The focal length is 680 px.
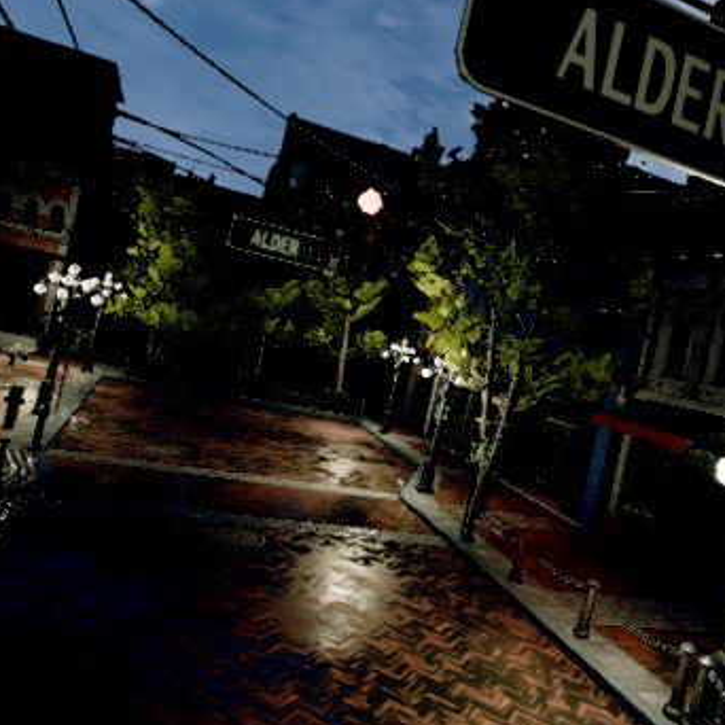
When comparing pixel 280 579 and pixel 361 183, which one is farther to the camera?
pixel 280 579

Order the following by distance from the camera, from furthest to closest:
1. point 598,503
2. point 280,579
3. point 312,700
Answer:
point 598,503 → point 280,579 → point 312,700

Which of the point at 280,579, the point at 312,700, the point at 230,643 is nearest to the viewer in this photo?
the point at 312,700

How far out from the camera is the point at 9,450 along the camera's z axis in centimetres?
1374

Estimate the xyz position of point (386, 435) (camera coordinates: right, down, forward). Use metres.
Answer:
(1.03, 2.65, 25.61)

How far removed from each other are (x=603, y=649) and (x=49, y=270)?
1093 inches

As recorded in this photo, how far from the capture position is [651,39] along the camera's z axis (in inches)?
79.0

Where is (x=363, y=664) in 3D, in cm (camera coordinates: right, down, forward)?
(6, 350, 815)

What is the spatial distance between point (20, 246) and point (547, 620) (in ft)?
89.5

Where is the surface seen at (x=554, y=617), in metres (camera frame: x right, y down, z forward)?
(2.98, 3.88, 10.33)

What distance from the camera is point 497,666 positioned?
870 cm

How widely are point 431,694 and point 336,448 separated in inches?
553

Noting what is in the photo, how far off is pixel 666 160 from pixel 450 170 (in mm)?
13712

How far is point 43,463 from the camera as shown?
44.2ft

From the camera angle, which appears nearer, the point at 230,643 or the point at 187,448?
the point at 230,643

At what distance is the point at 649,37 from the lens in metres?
2.00

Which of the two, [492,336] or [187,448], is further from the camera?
[187,448]

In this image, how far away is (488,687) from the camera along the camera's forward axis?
26.6 feet

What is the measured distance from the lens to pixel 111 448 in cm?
1602

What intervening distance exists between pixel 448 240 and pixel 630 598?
68.0 feet

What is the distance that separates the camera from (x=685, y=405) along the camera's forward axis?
13958mm

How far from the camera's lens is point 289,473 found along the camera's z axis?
17.0 meters

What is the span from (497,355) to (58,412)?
438 inches
